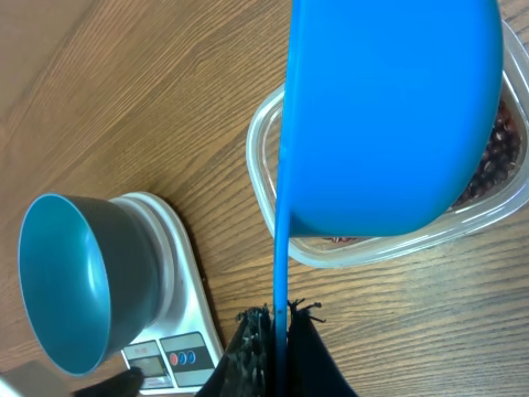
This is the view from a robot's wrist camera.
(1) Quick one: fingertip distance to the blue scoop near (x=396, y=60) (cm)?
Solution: Something like 7.1 cm.
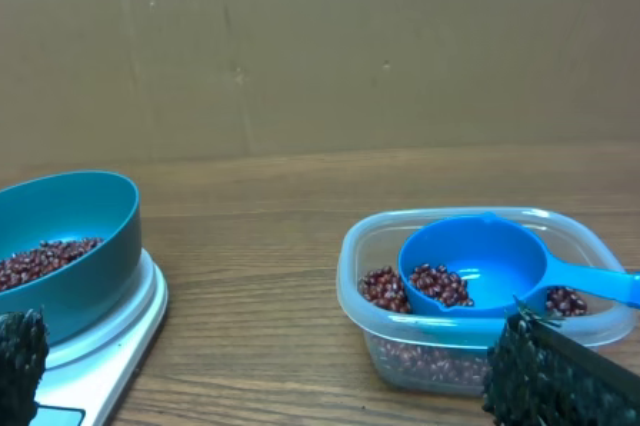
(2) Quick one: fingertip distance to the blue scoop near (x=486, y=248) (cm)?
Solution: Something like 26.8 cm.
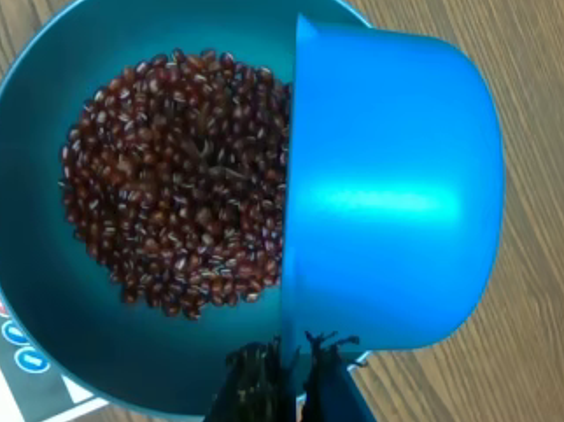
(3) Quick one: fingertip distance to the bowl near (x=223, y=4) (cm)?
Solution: Something like 17.1 cm.
